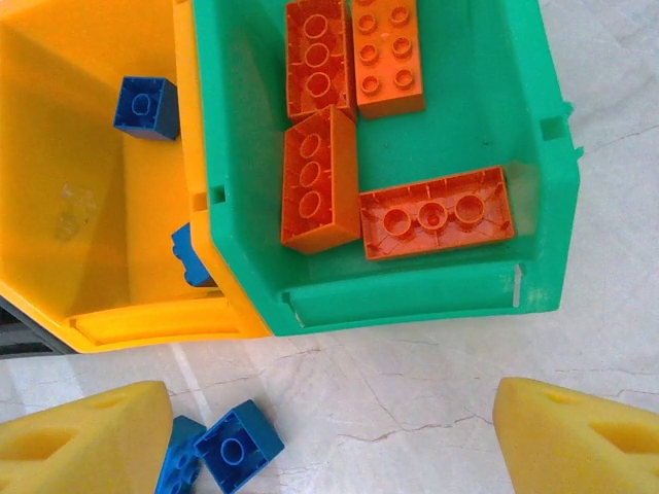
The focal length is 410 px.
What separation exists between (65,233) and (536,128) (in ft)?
0.740

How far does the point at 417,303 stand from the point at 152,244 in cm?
16.9

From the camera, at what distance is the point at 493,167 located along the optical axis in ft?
0.563

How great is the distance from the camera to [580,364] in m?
0.178

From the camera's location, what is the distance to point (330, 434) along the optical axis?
0.210 m

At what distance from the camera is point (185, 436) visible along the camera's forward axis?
21.7 cm

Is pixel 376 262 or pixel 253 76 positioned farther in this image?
pixel 376 262

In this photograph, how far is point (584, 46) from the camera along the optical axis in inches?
7.40

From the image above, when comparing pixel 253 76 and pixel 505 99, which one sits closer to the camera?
pixel 505 99

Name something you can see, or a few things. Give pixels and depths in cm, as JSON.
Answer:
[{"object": "green bin", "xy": [463, 113], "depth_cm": 20.0}]

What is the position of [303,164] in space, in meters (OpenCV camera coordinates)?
(-0.010, -0.041, 0.197)

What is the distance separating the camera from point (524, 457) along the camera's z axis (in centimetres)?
8.0

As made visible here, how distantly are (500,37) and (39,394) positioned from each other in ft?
1.111

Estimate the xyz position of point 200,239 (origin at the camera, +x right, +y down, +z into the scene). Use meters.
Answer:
(-0.047, -0.003, 0.152)

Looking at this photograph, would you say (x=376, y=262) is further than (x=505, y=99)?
Yes

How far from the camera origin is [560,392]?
81mm

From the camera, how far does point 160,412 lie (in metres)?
0.088

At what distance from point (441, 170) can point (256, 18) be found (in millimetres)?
118
